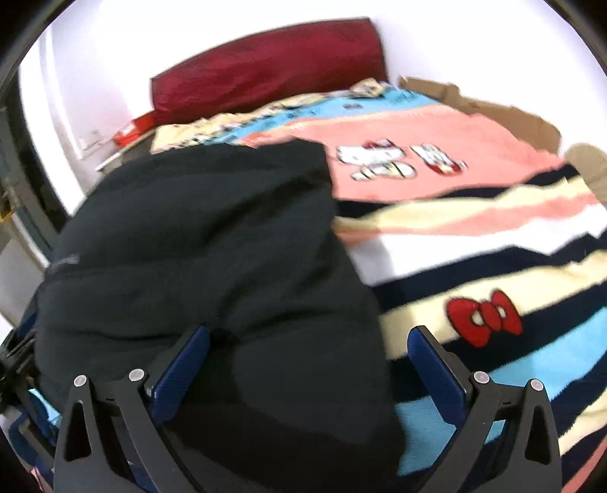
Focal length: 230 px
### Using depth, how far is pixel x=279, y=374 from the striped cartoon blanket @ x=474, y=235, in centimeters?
23.9 cm

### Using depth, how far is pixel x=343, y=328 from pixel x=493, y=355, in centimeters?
13.1 cm

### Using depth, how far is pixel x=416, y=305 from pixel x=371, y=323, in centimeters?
9.3 cm

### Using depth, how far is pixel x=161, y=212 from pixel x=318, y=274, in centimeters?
10.4 cm

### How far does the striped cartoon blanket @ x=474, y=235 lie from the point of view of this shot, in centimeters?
20.9 cm

